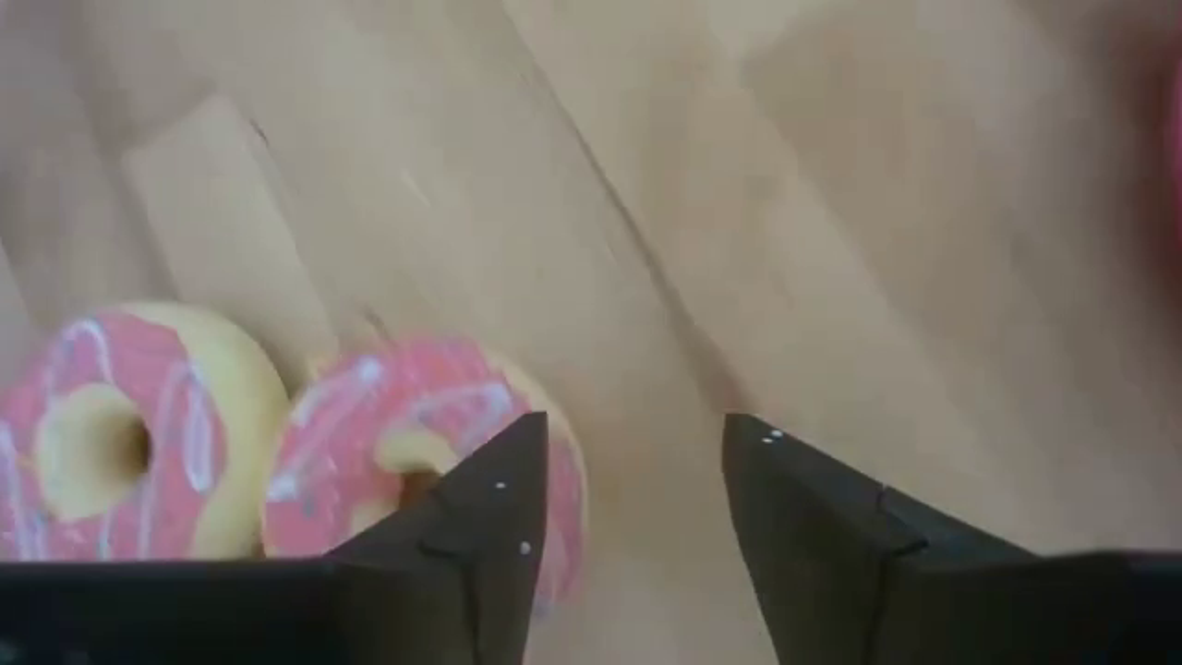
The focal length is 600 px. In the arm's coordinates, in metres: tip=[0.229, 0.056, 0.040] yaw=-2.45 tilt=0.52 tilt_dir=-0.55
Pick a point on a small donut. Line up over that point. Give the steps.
Small donut: pixel (144, 407)
Spot straight below the gripper: (662, 432)
Offset right in the picture ≈ -0.128 m
Offset up in the picture ≈ 0.006 m
Picture right, in the arm's axes = (cos(yaw), sin(yaw)) = (cos(-2.45), sin(-2.45)) = (-0.770, -0.638)
Picture up, in the arm's axes = (-sin(yaw), cos(yaw)) = (0.638, -0.770)
Move = offset right × picture right + offset up × picture up = -0.128 × (-0.770, -0.638) + 0.006 × (0.638, -0.770) = (0.102, 0.077) m
Goal = tip + move = (0.229, 0.056) + (0.102, 0.077) = (0.331, 0.133) m
Distance to move = √(0.102² + 0.077²) = 0.128 m
Already lined up (within 0.02 m)? 0.128 ≥ 0.02, so no
